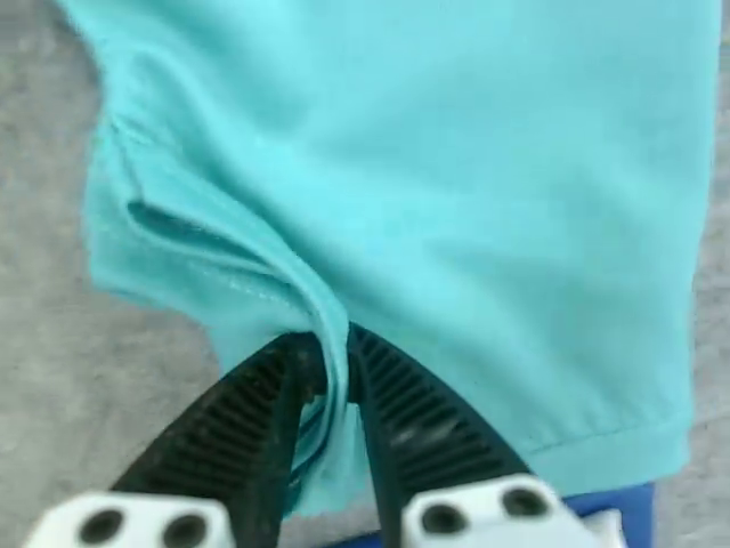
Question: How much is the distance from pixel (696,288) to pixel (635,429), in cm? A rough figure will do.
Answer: Straight line: 5 centimeters.

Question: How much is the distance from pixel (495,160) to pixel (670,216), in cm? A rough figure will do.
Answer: Straight line: 5 centimeters.

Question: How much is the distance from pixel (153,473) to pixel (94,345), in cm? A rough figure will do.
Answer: Straight line: 9 centimeters.

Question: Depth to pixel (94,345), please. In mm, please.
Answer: Pixel (94,345) sits about 158 millimeters away.

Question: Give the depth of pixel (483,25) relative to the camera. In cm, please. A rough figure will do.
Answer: It's roughly 12 centimeters from the lens.

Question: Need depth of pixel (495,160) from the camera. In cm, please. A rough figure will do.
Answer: Its depth is about 13 centimeters.

